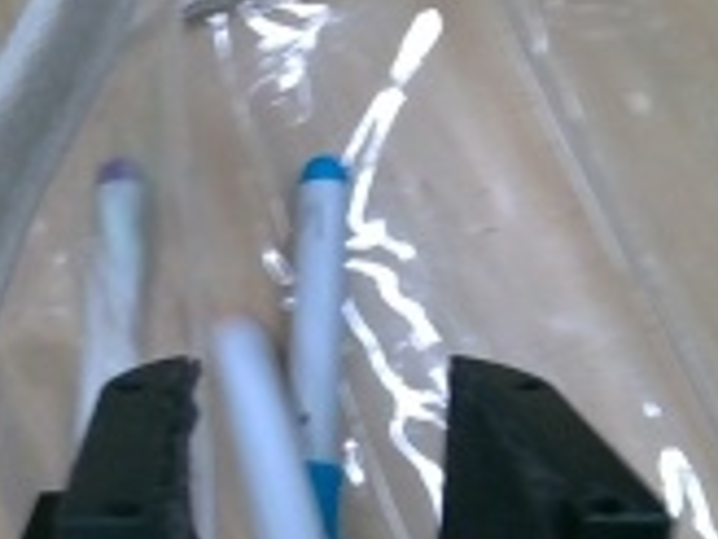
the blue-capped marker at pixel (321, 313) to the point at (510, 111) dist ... 9.7 cm
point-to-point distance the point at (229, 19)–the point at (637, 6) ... 13.5 cm
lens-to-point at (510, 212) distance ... 29.9 cm
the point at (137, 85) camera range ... 28.7 cm
